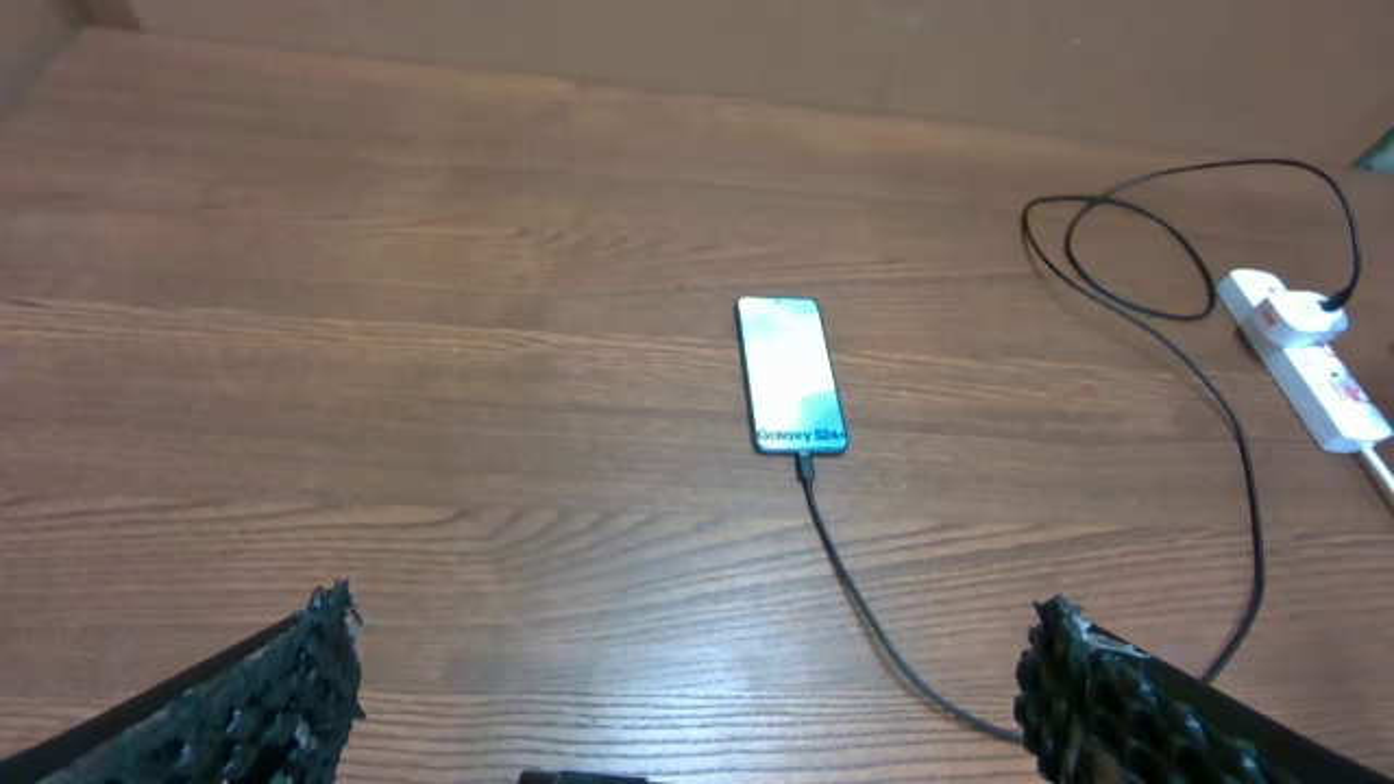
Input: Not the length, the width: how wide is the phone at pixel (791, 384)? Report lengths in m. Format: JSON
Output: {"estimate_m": 0.077}
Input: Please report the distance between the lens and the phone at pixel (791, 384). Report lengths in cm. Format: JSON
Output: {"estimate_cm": 58.0}
